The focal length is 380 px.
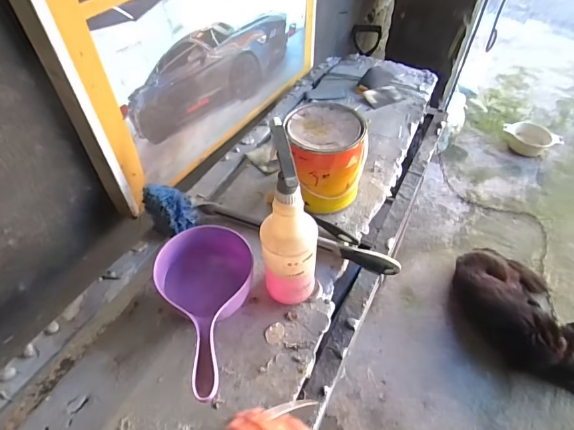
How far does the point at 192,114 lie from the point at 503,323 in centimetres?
138.3

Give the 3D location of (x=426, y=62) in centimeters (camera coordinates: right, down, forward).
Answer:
(56.6, -61.7, 152.9)

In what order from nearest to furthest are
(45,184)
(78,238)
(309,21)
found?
1. (45,184)
2. (78,238)
3. (309,21)

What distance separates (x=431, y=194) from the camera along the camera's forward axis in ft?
6.980

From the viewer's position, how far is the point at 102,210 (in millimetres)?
785

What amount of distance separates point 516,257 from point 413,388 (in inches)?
34.89

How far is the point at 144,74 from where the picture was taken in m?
0.681

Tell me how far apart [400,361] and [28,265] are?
1315 mm

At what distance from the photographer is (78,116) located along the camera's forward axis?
24.58 inches

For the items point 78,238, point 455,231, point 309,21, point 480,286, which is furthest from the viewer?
point 455,231

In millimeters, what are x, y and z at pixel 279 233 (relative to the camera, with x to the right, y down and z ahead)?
(-10, 26, 516)

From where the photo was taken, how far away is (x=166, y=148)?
812 mm

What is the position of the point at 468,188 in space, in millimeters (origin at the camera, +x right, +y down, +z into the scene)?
(1039, -154, 2159)

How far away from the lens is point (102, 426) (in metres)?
0.519

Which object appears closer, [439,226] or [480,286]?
[480,286]

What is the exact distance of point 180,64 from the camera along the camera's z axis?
743 millimetres

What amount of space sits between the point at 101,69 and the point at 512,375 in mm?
1664

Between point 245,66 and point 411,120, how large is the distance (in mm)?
458

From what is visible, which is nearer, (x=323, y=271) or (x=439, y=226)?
(x=323, y=271)

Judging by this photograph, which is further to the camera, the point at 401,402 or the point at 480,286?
the point at 480,286

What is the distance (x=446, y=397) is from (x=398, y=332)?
286 mm

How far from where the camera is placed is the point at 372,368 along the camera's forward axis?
147.7 cm

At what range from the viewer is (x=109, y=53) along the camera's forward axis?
60.4 centimetres
